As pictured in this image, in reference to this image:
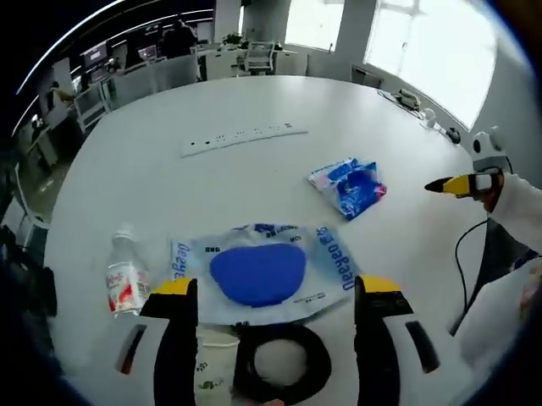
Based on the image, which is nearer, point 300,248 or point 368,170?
point 300,248

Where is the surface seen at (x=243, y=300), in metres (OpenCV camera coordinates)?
(-0.033, 0.100, 0.157)

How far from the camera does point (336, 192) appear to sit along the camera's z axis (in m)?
0.254

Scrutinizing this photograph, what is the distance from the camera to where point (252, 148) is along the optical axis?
1.140 ft

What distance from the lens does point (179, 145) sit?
33.9cm

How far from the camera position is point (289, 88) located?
64.4cm

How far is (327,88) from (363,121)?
0.364 meters

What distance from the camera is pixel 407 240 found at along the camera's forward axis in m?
0.248

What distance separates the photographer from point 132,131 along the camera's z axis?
37.7cm

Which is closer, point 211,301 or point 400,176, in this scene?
point 211,301

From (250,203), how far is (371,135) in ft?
1.422

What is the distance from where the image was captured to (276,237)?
0.737 ft

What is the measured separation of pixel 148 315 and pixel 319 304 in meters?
0.154

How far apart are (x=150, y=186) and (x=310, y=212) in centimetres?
28.1

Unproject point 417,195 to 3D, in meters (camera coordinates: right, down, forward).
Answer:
(0.331, -0.012, 0.324)

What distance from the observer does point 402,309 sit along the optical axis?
60mm

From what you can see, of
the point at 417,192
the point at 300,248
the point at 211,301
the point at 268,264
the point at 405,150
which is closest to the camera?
the point at 211,301
